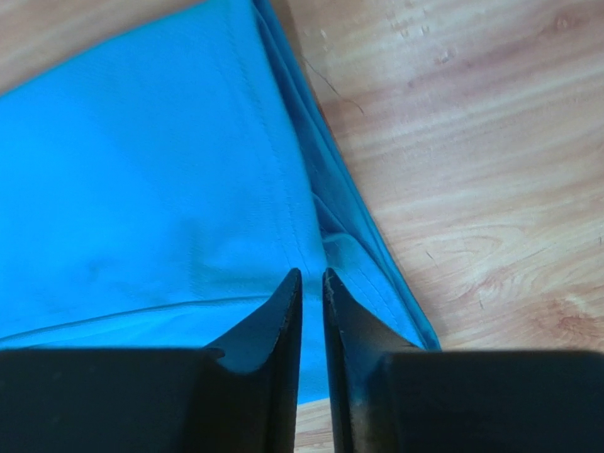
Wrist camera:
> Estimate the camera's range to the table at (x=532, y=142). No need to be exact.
16 centimeters from the camera.
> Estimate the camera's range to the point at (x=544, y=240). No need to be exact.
18 centimeters from the camera.
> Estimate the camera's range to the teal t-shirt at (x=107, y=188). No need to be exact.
18 centimeters from the camera.
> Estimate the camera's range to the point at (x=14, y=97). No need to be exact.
16 centimeters from the camera.
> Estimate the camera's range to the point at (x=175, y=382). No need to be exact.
3 centimeters from the camera.
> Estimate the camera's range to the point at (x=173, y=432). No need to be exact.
3 centimeters from the camera.
